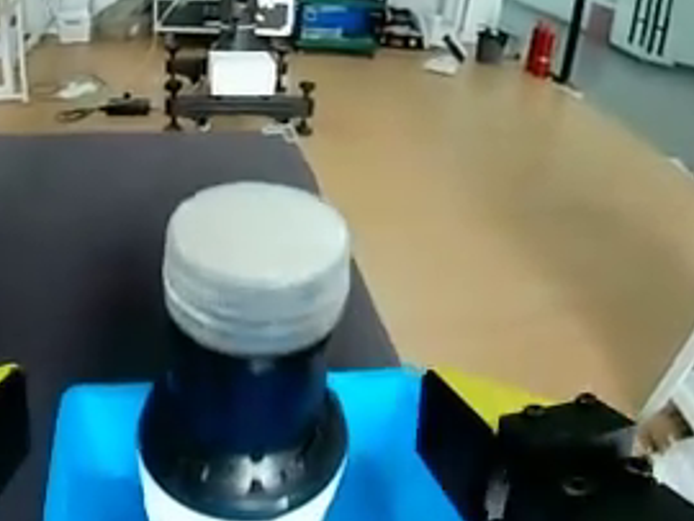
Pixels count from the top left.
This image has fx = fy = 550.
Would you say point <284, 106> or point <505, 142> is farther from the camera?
Point <505, 142>

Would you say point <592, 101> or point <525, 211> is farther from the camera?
Point <592, 101>

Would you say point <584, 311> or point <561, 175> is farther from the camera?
Point <561, 175>

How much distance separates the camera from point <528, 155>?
Roughly 8.9 ft

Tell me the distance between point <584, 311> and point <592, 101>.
Roughly 8.6 ft

